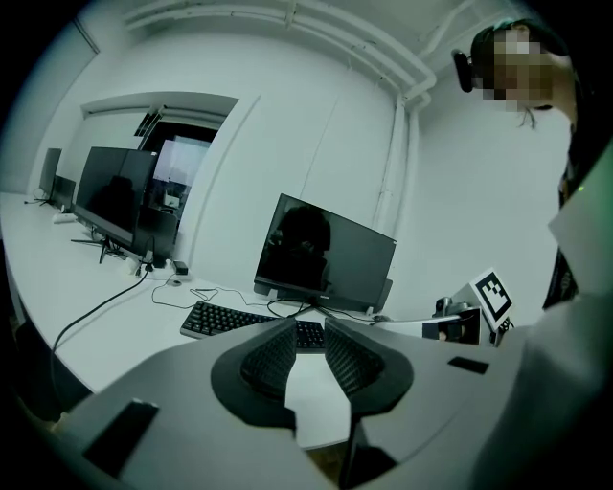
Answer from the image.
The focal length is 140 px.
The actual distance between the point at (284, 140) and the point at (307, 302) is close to 36.4 inches.
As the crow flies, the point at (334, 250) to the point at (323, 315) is 13.1 inches.
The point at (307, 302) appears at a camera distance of 28.1 inches.
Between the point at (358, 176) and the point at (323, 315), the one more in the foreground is the point at (323, 315).
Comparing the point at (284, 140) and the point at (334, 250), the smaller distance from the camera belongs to the point at (334, 250).
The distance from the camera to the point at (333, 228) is 23.6 inches.
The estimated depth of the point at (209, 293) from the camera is 20.1 inches.
